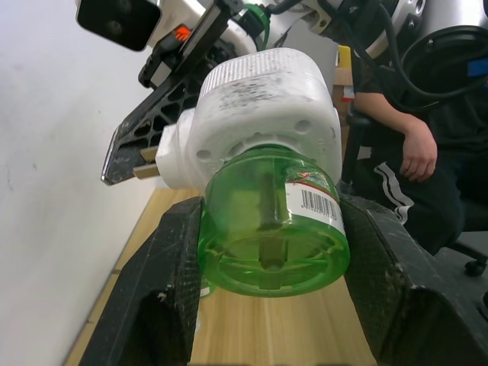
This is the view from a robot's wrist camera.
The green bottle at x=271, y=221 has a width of 0.037 m.
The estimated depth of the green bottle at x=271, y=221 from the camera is 0.068 m.
